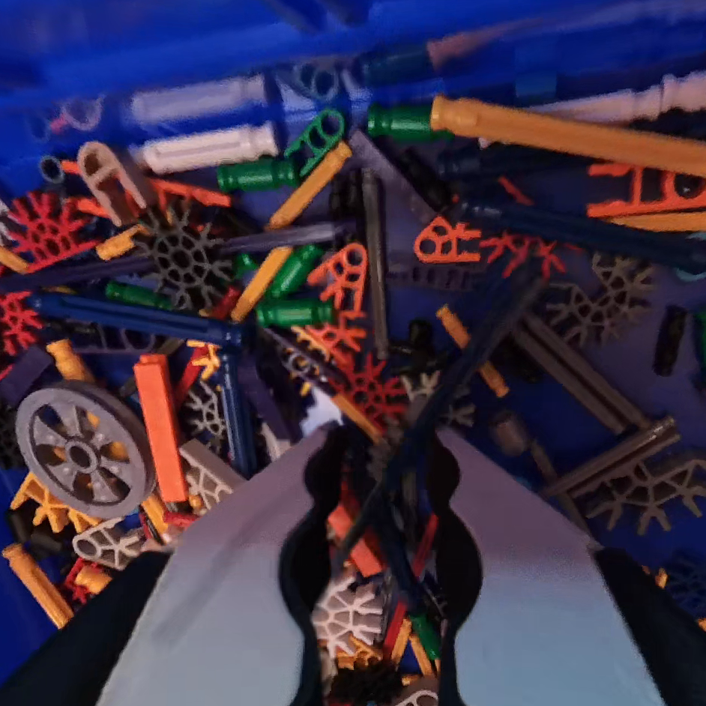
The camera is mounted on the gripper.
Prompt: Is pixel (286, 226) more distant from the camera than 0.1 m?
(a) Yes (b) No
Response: (a) Yes

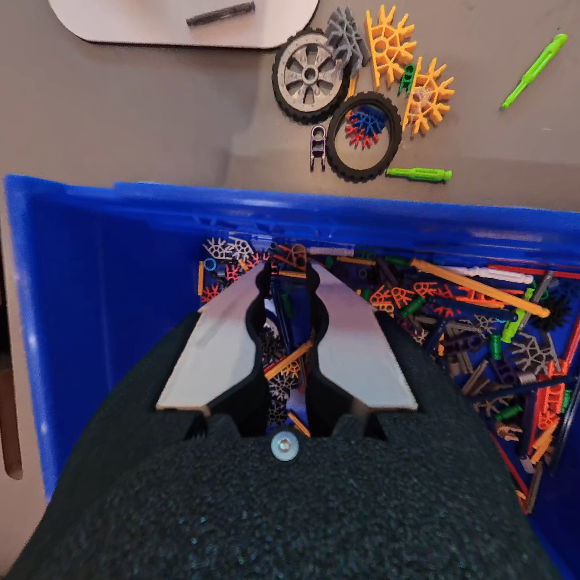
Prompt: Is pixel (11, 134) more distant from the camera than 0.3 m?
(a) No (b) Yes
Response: (a) No

